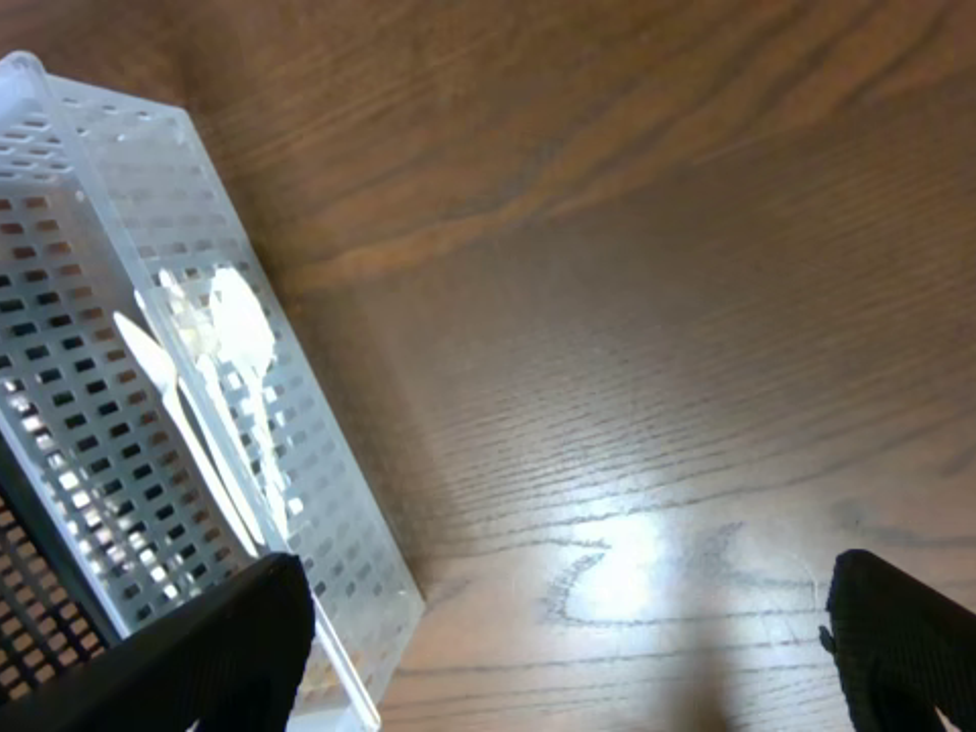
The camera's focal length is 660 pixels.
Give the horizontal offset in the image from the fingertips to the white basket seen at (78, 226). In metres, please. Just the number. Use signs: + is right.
-0.278
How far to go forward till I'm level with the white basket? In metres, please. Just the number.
0.302
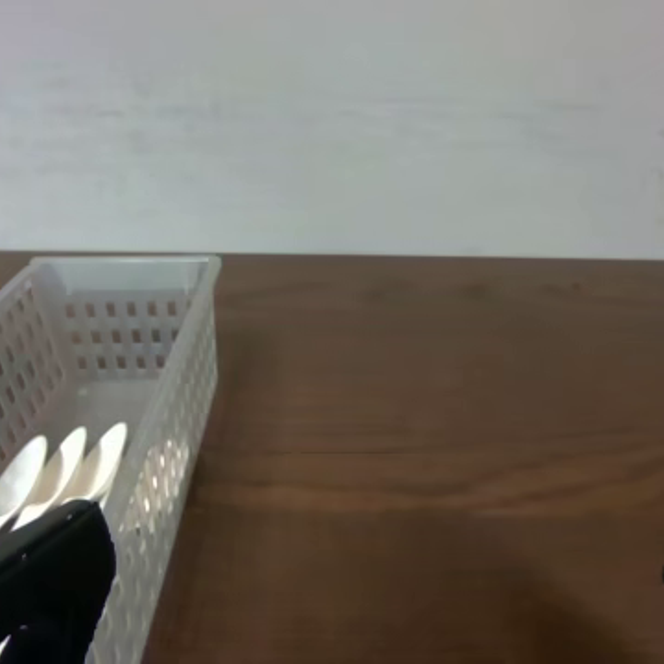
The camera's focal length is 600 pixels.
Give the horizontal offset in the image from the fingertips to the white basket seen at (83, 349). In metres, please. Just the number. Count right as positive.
-0.204
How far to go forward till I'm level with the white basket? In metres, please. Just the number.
0.291
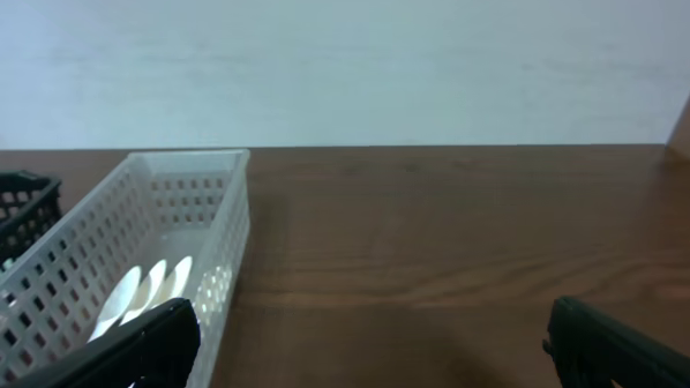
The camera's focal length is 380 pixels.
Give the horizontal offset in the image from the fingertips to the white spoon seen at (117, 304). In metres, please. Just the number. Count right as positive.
-0.209
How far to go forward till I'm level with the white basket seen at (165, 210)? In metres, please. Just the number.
0.282
